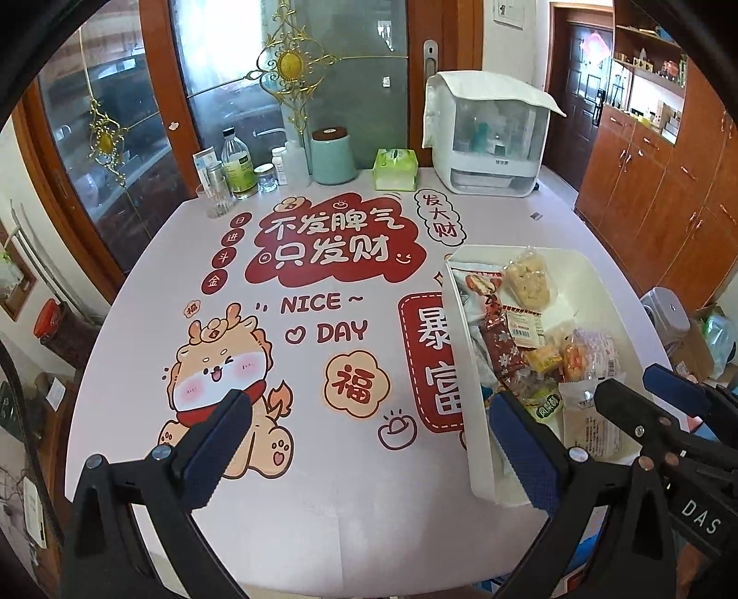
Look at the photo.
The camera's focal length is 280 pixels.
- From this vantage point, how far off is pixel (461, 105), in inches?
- 17.1 in
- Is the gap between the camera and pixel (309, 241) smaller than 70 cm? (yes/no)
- yes
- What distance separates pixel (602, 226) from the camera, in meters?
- 1.493 m
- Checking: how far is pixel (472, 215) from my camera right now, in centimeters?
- 55.2 cm
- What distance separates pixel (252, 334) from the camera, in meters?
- 0.393 m
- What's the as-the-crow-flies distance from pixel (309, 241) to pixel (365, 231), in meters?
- 0.109 m
